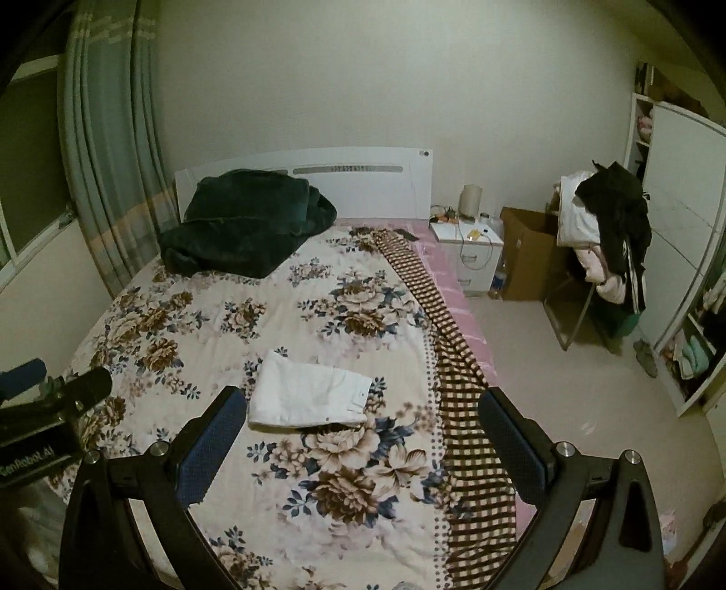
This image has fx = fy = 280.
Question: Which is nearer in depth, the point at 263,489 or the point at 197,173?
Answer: point at 263,489

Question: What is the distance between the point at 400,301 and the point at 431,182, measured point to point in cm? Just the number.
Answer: 104.6

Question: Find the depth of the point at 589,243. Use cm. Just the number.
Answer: 117.4

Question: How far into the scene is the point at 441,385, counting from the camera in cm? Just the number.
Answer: 76.2

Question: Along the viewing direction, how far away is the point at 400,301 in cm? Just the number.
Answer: 107.3

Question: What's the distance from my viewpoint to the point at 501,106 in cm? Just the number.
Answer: 134.5

